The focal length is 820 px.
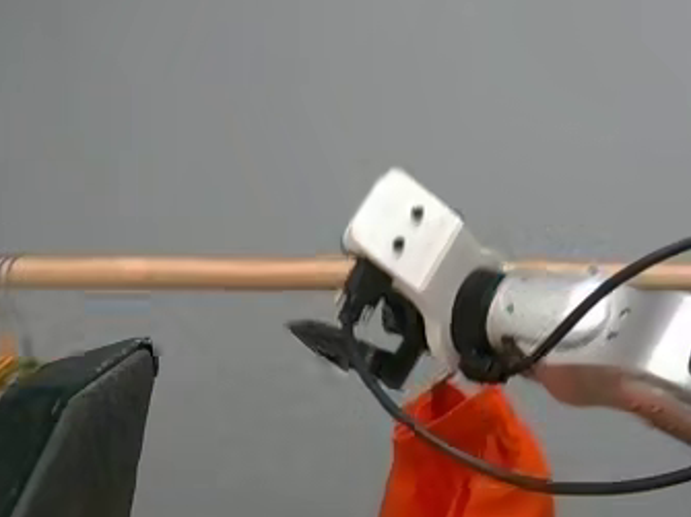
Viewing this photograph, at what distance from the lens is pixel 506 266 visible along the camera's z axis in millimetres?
448

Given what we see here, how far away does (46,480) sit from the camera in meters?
0.068

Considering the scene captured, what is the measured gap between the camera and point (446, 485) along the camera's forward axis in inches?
21.29

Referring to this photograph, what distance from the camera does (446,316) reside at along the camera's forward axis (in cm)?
43.5

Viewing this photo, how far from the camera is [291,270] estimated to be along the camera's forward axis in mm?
669

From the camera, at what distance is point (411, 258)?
0.419 meters

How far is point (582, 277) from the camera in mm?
414

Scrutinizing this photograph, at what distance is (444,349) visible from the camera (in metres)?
0.449

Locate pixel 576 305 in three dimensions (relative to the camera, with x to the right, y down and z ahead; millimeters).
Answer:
(113, 23, 399)

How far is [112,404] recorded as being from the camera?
0.086 metres
